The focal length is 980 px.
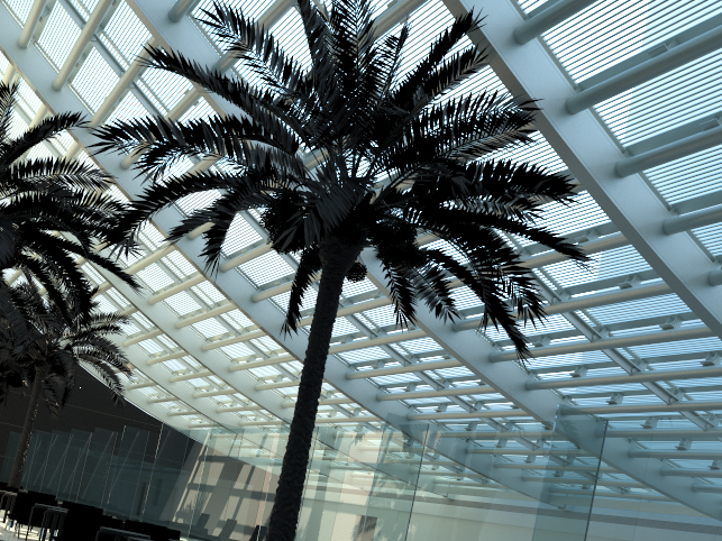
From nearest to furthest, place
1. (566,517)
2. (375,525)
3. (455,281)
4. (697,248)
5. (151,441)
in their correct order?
(566,517)
(375,525)
(697,248)
(455,281)
(151,441)

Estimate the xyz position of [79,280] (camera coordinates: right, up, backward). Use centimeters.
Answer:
(-405, -17, -1465)

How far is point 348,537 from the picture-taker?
11031 millimetres

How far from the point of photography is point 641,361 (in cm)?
1571

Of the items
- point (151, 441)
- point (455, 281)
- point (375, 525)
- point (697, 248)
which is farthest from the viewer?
point (151, 441)

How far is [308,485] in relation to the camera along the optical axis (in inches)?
491

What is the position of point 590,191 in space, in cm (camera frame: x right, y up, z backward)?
(270, 92, -1186)

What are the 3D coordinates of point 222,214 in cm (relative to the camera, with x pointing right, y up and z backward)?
(-121, 46, -899)

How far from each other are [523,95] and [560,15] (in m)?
1.02

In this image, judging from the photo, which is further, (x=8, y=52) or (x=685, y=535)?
(x=8, y=52)

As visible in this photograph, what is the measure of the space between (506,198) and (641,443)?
4.87 meters

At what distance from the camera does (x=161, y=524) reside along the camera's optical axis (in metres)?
17.2

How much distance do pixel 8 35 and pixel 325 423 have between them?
44.6ft

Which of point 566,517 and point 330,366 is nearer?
point 566,517

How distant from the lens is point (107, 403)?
39202 millimetres

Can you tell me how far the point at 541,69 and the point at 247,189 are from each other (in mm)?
3826

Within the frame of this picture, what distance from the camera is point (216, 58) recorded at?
16.4 meters

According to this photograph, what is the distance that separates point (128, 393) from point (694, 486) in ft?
114

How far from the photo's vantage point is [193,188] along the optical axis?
35.5 ft

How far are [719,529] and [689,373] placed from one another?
28.2ft

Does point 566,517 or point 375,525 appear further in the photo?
point 375,525

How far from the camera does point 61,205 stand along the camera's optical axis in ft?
43.5

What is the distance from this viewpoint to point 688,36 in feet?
34.0
